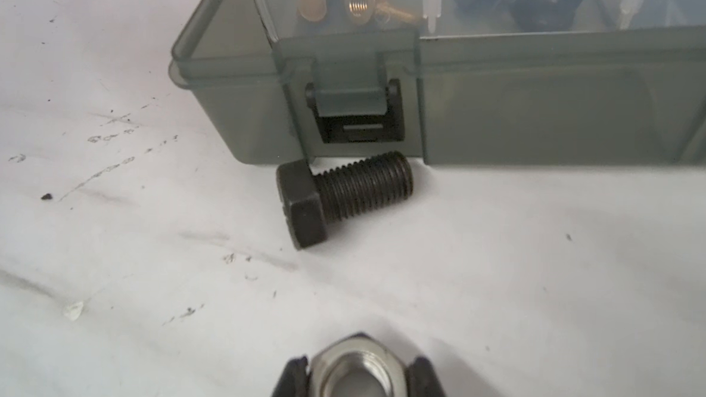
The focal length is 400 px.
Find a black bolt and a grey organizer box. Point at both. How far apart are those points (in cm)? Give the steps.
Black bolt: at (339, 197), depth ≈ 11.9 cm
Grey organizer box: at (600, 93), depth ≈ 10.3 cm
Difference in the image plane ≈ 7.3 cm
Depth difference = 11.9 − 10.3 = 1.6 cm
Distance = √(difference in the image plane² + depth difference²) = √(7.3² + 1.6²) = 7.5 cm
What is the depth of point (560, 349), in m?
0.100
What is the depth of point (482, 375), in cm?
10.0
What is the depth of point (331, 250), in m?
0.126
